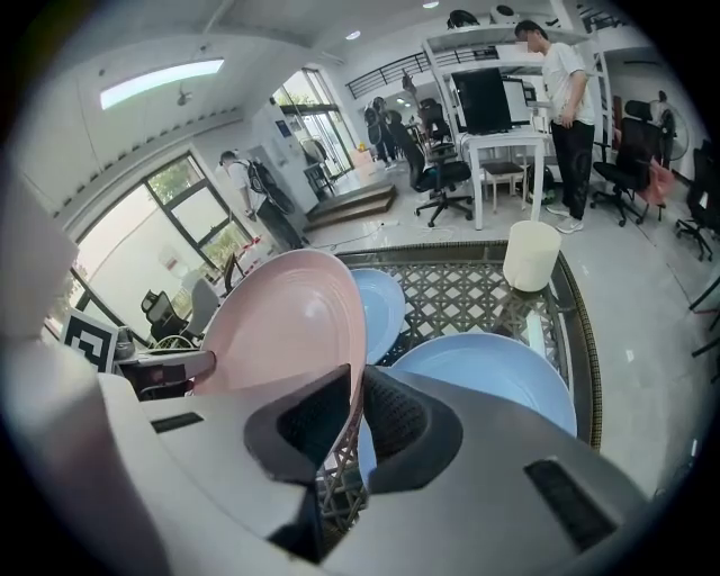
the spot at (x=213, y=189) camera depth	218.7 cm
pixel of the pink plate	(x=287, y=321)
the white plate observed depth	white plate not visible
